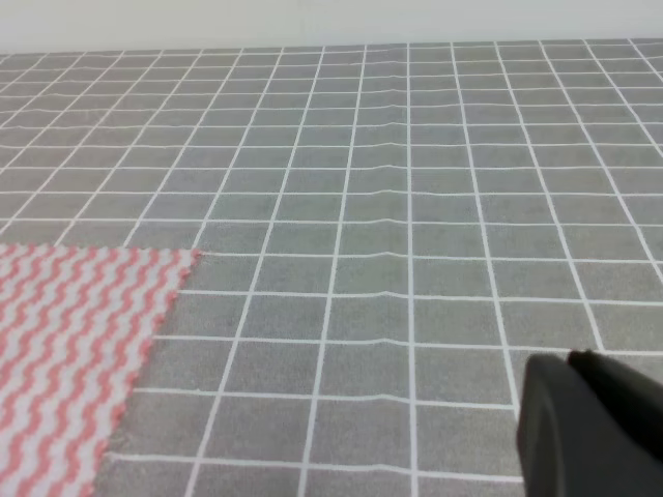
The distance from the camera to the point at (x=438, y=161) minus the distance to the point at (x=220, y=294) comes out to 0.117 m.
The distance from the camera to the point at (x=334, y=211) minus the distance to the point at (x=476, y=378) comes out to 0.127 m.
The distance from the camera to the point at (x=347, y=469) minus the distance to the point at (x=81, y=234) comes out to -0.155 m.
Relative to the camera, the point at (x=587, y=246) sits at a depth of 0.388 m.
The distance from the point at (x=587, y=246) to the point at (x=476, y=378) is 0.136 m.
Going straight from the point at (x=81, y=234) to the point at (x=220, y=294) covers 0.123 m.
